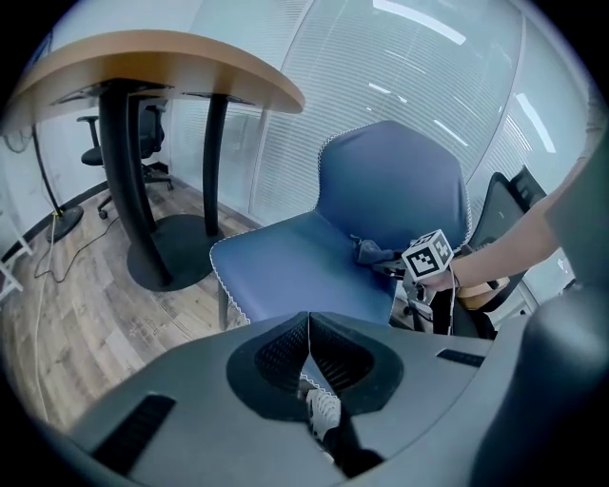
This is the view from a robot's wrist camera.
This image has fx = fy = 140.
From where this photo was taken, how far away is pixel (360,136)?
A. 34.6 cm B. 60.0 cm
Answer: A.
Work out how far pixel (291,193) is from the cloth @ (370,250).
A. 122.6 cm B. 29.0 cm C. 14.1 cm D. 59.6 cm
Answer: D.
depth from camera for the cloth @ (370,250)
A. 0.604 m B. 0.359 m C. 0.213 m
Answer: B.
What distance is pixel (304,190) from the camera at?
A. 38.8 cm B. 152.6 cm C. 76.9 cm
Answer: C.
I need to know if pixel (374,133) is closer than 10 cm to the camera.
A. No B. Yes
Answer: A.
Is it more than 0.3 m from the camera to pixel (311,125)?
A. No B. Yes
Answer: B.
